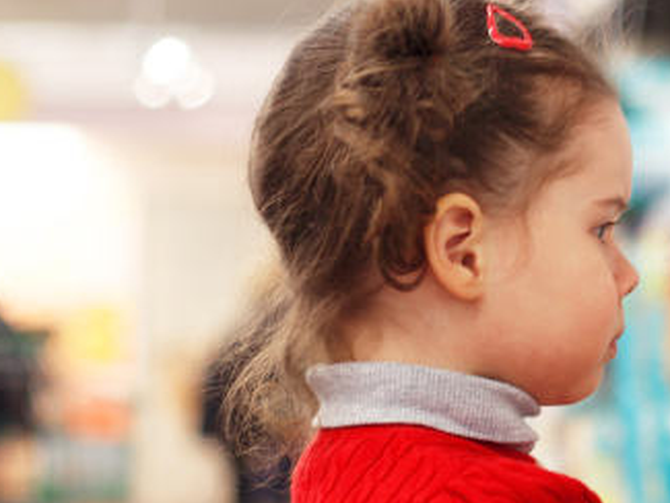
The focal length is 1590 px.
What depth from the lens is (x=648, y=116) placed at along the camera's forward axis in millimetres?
2623

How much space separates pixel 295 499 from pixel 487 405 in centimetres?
18

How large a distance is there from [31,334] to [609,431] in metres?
2.93

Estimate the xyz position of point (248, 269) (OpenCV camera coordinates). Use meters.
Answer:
(-0.06, 0.01, 1.25)

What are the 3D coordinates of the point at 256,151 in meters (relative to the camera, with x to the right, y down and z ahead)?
(-0.05, -0.07, 1.14)

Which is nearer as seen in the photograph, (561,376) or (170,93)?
(561,376)

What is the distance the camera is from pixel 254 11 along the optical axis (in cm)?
1070

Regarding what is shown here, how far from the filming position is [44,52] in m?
9.95

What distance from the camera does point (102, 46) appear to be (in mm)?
10031

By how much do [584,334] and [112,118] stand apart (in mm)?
9233

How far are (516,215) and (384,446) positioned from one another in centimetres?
16

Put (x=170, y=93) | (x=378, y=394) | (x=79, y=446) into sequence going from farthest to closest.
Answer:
(x=79, y=446) → (x=170, y=93) → (x=378, y=394)

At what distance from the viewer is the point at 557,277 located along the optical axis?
0.97 metres

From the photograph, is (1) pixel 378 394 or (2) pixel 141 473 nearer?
(1) pixel 378 394

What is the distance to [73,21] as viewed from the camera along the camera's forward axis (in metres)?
10.9

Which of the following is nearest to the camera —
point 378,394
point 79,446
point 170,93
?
point 378,394

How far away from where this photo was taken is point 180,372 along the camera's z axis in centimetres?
1143

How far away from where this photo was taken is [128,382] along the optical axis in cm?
1156

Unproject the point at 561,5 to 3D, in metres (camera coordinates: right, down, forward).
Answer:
(0.41, -0.45, 2.88)

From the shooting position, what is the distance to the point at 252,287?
123 centimetres

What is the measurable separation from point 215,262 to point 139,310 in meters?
0.63

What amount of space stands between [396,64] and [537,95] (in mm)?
89

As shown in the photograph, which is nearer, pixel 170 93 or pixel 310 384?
pixel 310 384
